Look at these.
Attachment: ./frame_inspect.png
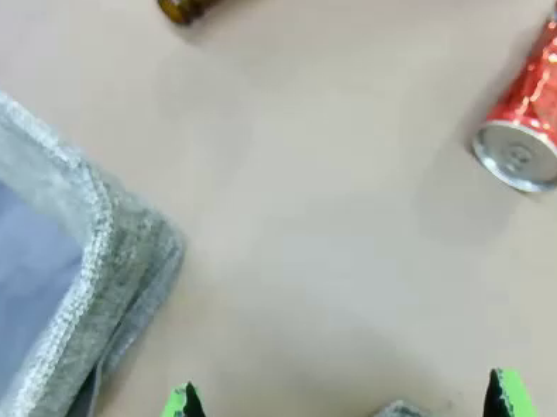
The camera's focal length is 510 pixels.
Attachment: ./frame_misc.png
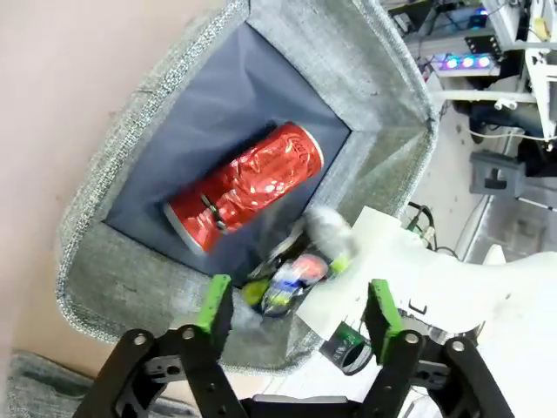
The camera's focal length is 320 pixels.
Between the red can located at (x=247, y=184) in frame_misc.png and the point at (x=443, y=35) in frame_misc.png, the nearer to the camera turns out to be the red can located at (x=247, y=184) in frame_misc.png.
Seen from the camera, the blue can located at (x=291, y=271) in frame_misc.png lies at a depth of 11 inches.
